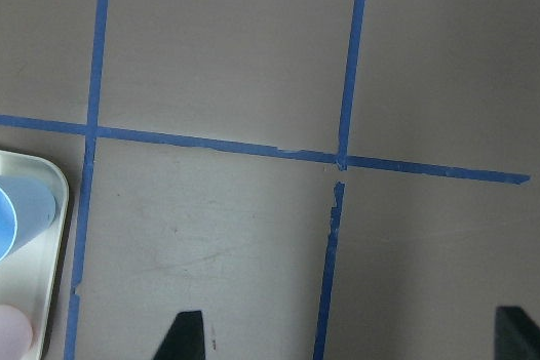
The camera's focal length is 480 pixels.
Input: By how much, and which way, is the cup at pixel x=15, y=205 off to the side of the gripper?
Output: 24.5 cm left.
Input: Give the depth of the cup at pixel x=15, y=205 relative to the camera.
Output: 37.3 cm.
